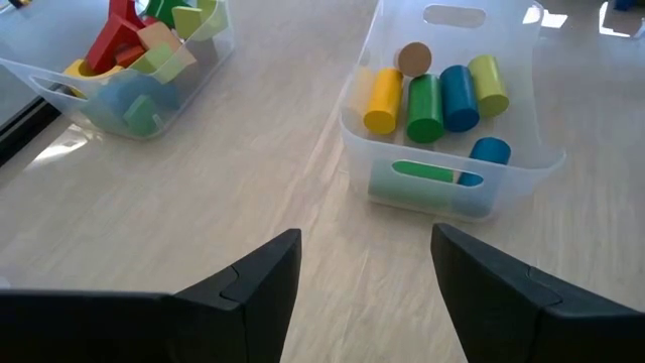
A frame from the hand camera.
(1) Does the yellow cylinder at (379, 120) come in narrower than 0.04 metres?
(A) Yes
(B) No
Solution: A
(2) To get the green cylinder at (424, 110) over to the green block at (142, 117), would it have to go right or left in the image?
(A) right
(B) left
Solution: B
(3) What is the camera-frame offset (left/right, up/down, forward/back) of the yellow cylinder at (379, 120) relative to the green block at (142, 117)?
(A) right 0.219 metres, down 0.006 metres, back 0.014 metres
(B) left 0.219 metres, down 0.006 metres, back 0.014 metres
Solution: A
